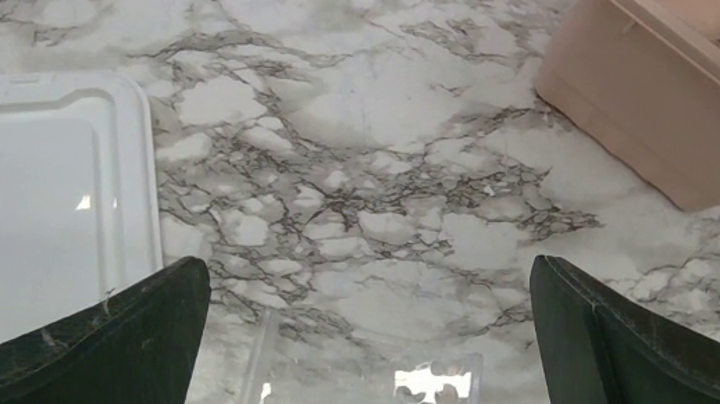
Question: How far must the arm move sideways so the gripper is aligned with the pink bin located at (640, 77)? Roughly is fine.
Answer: Roughly 0.17 m to the right for the pink bin located at (640, 77).

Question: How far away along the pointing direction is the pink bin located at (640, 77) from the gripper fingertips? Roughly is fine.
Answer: The pink bin located at (640, 77): 0.23 m.

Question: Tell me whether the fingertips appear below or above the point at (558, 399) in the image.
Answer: In the image, the fingertips are above the point at (558, 399).

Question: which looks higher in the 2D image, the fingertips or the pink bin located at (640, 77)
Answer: In the 2D image, the pink bin located at (640, 77) appears higher than the fingertips.

